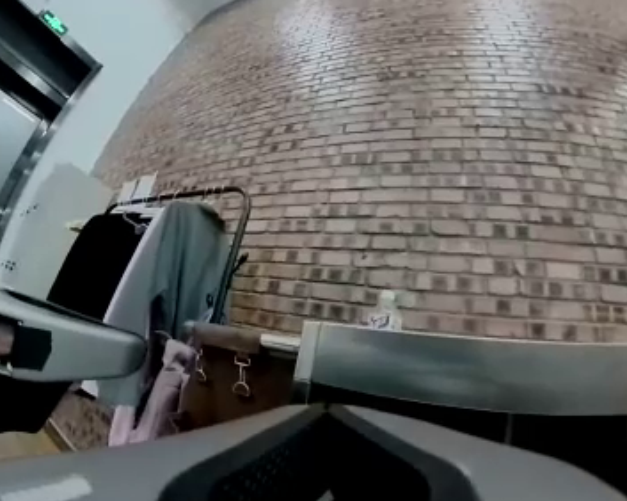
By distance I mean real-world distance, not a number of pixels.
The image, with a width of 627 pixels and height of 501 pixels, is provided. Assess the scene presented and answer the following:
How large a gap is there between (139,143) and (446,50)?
2266mm

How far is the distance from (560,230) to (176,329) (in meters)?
1.174

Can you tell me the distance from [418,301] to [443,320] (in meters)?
0.092

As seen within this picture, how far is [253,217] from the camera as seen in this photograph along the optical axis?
3.677ft

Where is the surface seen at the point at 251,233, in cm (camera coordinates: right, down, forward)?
(-25.5, -7.0, 109.2)

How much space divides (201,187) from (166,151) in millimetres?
636

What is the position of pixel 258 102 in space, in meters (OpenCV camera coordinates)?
(-0.330, -0.877, 1.482)

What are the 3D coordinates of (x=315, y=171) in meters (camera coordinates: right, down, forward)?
(0.006, -0.327, 1.092)

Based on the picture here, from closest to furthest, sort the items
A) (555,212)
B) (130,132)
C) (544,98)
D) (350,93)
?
(555,212) < (544,98) < (350,93) < (130,132)

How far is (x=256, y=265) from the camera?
1018 millimetres

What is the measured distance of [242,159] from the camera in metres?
1.309

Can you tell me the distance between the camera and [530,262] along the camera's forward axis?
65.7cm

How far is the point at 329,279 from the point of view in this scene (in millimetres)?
882

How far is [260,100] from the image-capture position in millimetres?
1486

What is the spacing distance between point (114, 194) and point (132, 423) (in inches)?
71.16

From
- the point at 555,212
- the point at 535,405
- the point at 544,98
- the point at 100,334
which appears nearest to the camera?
the point at 100,334

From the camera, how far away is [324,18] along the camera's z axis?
174.5cm

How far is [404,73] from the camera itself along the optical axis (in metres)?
1.158

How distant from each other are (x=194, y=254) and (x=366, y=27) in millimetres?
1787

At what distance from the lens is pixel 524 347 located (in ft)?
0.745

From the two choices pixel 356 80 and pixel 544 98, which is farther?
pixel 356 80

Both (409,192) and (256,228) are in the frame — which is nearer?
(409,192)
